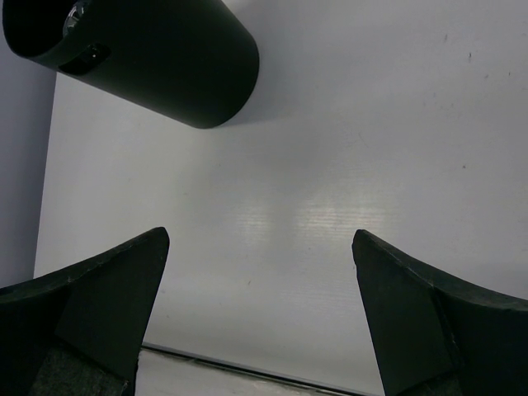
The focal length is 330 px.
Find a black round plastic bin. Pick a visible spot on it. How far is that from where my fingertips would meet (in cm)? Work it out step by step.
Where the fingertips would meet: at (258, 237), depth ~ 14.9 cm
Black round plastic bin: at (180, 58), depth ~ 35.8 cm
Ahead = object depth - fingertip depth = 35.8 - 14.9 = 20.9 cm
Right of the fingertips ~ -9.5 cm
Down from the fingertips ~ -17.2 cm
Total distance = sqrt(ahead**2 + right**2 + down**2) = sqrt(20.9**2 + (-9.5)**2 + (-17.2)**2) = 28.7 cm
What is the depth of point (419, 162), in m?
0.360
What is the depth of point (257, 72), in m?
0.480
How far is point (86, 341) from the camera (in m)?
0.088
